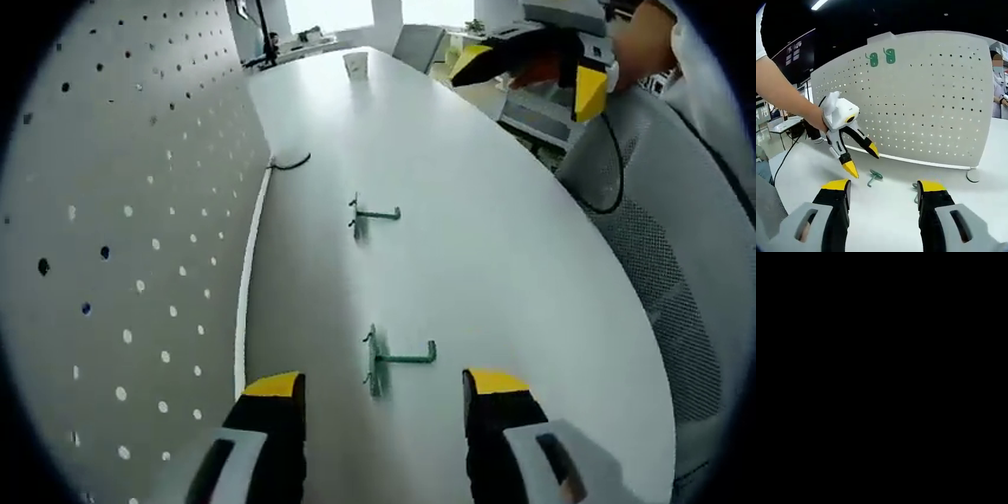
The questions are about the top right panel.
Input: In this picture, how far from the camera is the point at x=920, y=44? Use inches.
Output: ~8.2 inches
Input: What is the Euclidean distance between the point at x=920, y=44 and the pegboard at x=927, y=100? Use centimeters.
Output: ~14.6 centimeters
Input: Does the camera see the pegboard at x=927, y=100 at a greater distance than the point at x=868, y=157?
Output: No
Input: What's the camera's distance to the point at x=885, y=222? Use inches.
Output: ~6.0 inches
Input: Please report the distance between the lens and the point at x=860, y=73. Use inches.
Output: ~12.4 inches
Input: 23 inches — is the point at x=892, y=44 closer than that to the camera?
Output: Yes
